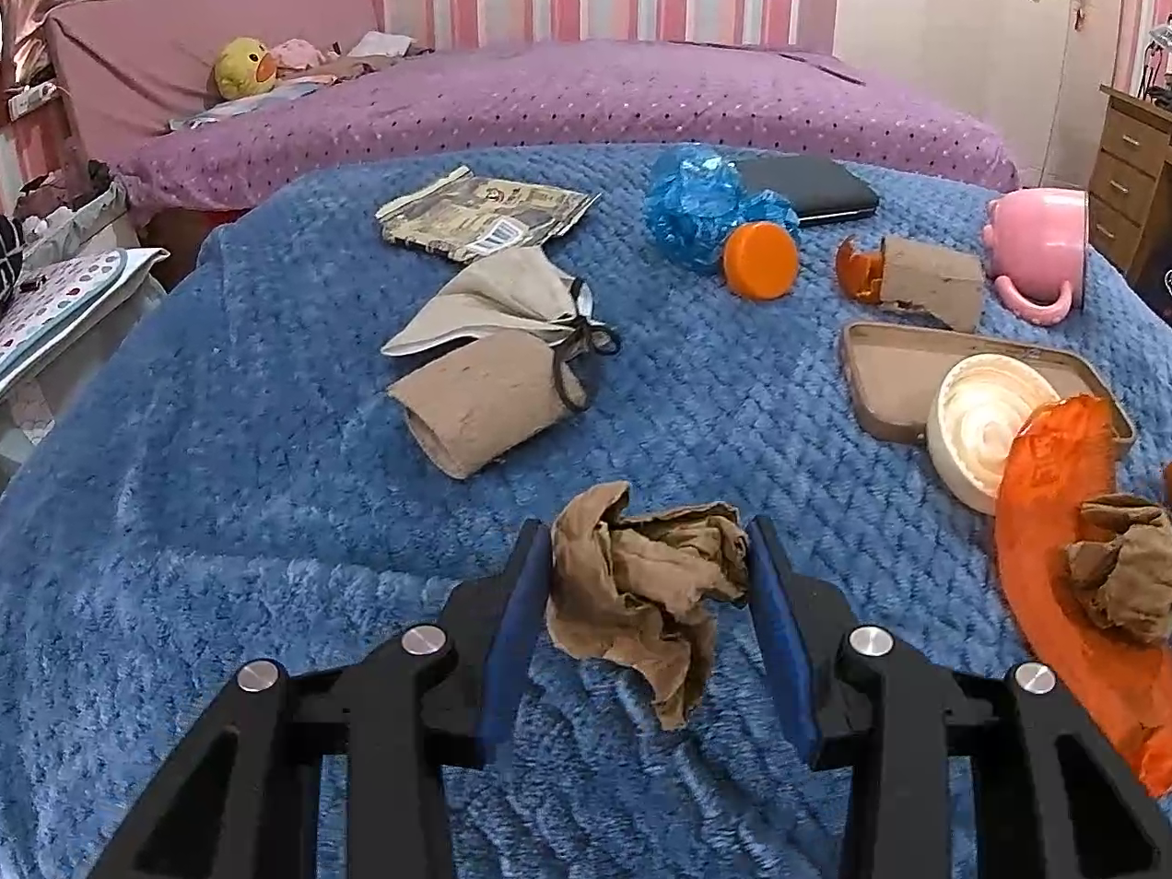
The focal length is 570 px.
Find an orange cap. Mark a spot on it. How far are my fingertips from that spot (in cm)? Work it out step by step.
Where the fingertips would meet: at (643, 543), depth ≈ 13.1 cm
Orange cap: at (760, 259), depth ≈ 27.2 cm
Forward = object depth - fingertip depth = 27.2 - 13.1 = 14.1 cm
Right of the fingertips ≈ 5.7 cm
Down from the fingertips ≈ -10.1 cm
Straight-line distance = √(forward² + right² + down²) = √(14.1² + 5.7² + (-10.1)²) = 18.3 cm
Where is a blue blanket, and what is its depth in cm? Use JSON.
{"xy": [238, 497], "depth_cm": 16.5}
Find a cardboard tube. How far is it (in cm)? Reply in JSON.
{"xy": [478, 401], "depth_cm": 18.1}
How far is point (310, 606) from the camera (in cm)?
13.0
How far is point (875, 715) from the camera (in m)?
0.062
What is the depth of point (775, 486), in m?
0.184
